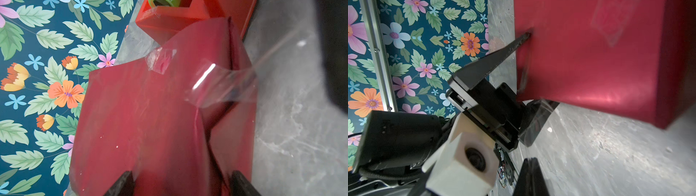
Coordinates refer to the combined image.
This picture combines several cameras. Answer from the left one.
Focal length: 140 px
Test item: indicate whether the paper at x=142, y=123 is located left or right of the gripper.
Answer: Hmm, left.
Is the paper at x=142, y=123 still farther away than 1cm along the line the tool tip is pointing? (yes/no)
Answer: yes
